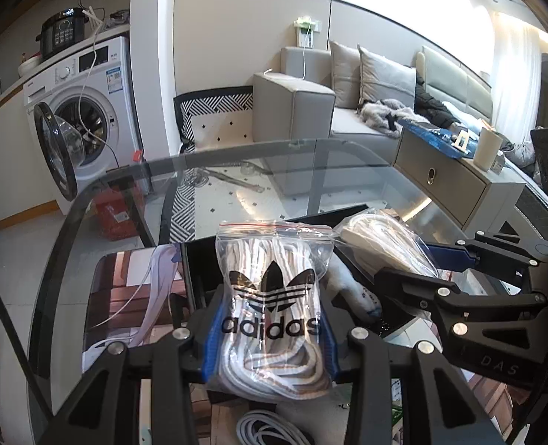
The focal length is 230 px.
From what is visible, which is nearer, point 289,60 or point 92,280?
point 92,280

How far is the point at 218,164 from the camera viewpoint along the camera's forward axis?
1.534ft

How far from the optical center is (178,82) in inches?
47.20

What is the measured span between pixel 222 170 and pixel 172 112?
0.983 metres

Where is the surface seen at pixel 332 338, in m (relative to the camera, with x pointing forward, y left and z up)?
(0.078, -0.023, -0.044)

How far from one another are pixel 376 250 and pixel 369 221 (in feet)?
0.089

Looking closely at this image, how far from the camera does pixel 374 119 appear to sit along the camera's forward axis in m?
0.980

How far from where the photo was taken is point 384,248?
13.2 cm

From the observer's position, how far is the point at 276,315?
0.095m

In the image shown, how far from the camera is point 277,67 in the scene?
129.9cm

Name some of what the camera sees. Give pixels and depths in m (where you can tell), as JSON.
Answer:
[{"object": "black tray", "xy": [195, 270]}, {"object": "washing machine", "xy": [84, 107]}, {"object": "sofa", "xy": [303, 107], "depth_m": 0.800}, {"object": "grey sock", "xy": [351, 292], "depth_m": 0.182}, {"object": "coiled white cable", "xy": [277, 441]}]

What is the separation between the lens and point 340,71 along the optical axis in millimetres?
1162

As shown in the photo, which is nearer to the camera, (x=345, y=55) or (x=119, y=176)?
(x=119, y=176)

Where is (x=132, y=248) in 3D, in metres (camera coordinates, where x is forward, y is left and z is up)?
(0.259, 0.187, -0.032)

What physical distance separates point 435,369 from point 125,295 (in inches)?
10.58

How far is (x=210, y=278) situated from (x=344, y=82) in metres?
1.455

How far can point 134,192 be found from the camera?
1.171 feet

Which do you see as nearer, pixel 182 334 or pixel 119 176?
pixel 182 334
